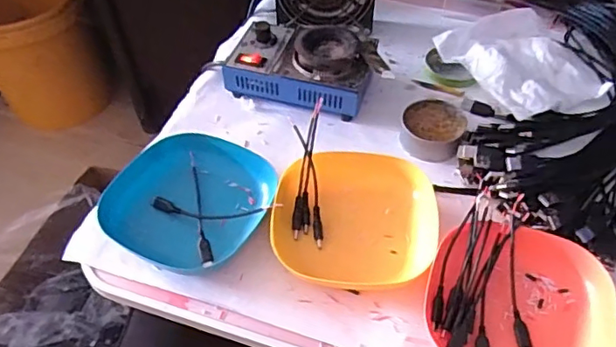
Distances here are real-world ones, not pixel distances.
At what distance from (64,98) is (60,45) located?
142 mm

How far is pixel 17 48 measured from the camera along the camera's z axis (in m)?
1.24

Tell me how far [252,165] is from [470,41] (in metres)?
0.30

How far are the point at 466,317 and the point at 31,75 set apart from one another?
120.5cm

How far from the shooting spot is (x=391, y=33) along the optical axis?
68.6 cm

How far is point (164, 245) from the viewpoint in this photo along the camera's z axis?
0.47 meters

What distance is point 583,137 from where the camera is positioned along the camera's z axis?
0.55 metres

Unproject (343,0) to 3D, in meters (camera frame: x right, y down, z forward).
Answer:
(0.044, -0.208, 0.662)

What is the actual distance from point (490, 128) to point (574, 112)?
10.3 cm

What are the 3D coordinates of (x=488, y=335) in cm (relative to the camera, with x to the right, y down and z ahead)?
(13.9, 12.4, 40.8)

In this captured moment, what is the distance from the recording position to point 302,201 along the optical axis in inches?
19.40

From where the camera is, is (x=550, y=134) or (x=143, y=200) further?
(x=550, y=134)

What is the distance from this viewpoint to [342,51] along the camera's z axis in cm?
57.3

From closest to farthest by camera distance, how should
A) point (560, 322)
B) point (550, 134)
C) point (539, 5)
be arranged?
point (560, 322), point (550, 134), point (539, 5)

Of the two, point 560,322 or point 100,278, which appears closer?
point 560,322

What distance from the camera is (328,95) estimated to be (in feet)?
1.87

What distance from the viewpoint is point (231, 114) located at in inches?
23.43

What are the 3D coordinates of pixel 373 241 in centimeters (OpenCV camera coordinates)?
(5.8, 6.0, 47.8)

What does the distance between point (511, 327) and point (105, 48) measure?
1.10 metres

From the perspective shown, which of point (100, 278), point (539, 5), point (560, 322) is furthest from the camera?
point (539, 5)

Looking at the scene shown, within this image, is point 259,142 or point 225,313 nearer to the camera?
point 225,313

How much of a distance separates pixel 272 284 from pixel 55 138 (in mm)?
1077

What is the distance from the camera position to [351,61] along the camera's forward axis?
0.58 meters
